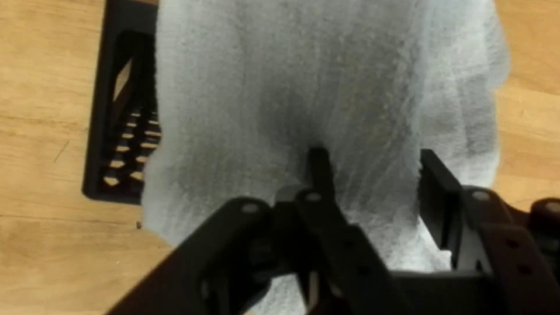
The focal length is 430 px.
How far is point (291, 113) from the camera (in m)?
0.146
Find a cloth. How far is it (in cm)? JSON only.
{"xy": [293, 40], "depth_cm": 13.7}
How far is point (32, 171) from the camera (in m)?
0.288
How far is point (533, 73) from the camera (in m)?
0.349
